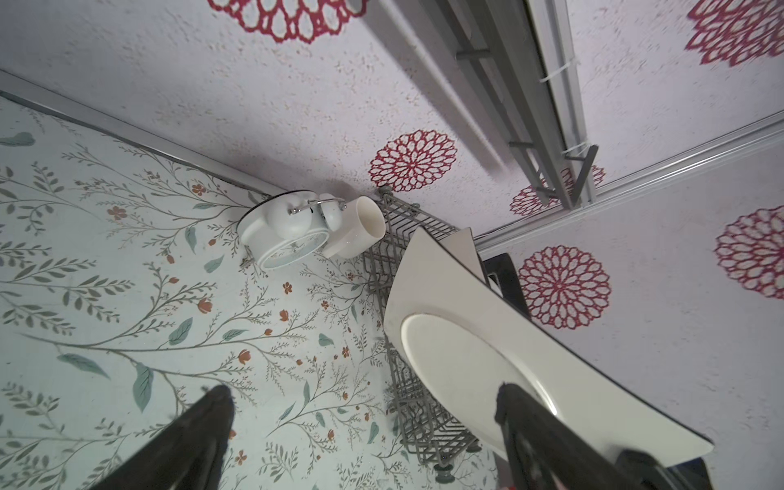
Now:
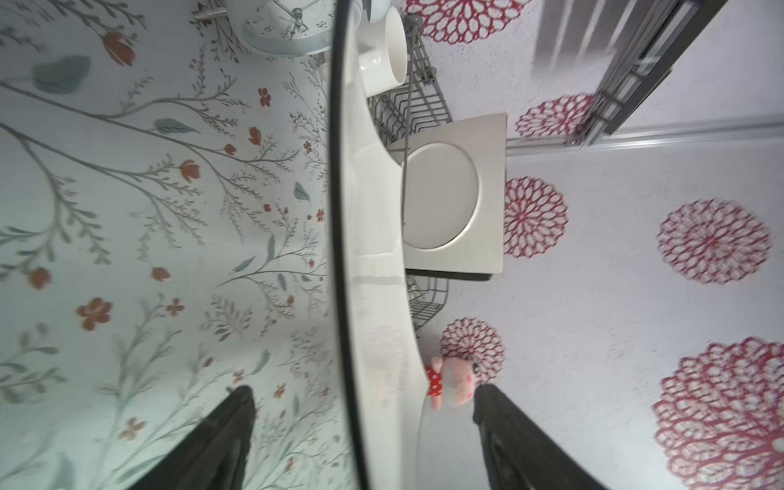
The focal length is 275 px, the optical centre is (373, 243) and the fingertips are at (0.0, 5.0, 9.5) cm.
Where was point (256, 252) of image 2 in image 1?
[295, 399]
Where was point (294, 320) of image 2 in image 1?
[337, 452]
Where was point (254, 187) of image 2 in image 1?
[287, 351]
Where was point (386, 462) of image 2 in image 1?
out of view
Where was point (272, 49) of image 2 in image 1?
[286, 261]
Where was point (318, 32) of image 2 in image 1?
[311, 241]
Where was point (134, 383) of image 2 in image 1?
out of view
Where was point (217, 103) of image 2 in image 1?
[257, 307]
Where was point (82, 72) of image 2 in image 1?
[188, 327]
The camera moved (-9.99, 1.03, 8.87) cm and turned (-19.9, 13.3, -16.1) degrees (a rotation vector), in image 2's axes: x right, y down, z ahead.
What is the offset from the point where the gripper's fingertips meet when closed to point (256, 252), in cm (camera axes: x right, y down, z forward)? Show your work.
Same point in image 1: (295, 399)
Lens distortion: small
With the camera's turn undone = (295, 399) rotated by (19.9, -13.3, 16.1) degrees = (205, 265)
Shift in x = 205 − 256 = -51 px
Pixels from centre = 205 − 373 = -168 px
Depth = (focal length × move right − pixels from centre × move ahead) / shift = (275 × (-9.99) − (-168) × 8.87) / (-51) = (-2747.25 − (-1490.16)) / (-51) = -1257.09 / (-51) = 24.6 cm
Right of the camera = (x − centre x) × depth / focal length = (256 − 373) × 24.6 / 275 = -10.5 cm
Down from the camera = (y − centre y) × depth / focal length = (252 − 243) × 24.6 / 275 = 0.8 cm
Offset = (right, down, depth) − fingertips = (-10.5, 0.8, 24.6) − (0.0, 5.0, 9.5) = (-10.5, -4.2, 15.1) cm
If I closed now, would that point be between the fingertips? no
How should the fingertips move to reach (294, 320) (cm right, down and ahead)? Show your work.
Same point in image 1: (337, 452)
Lens distortion: small
With the camera's turn undone = (337, 452) rotated by (19.9, -13.3, 16.1) degrees = (241, 315)
Shift in x = 241 − 294 = -53 px
Pixels from centre = 241 − 373 = -132 px
Depth = (focal length × move right − pixels from centre × move ahead) / shift = (275 × (-9.99) − (-132) × 8.87) / (-53) = (-2747.25 − (-1170.84)) / (-53) = -1576.41 / (-53) = 29.7 cm
Right of the camera ≈ -8.6 cm
Down from the camera ≈ 7.9 cm
Offset = (right, down, depth) − fingertips = (-8.6, 7.9, 29.7) − (0.0, 5.0, 9.5) = (-8.6, 2.9, 20.2) cm
If I closed now, would that point be between the fingertips? no
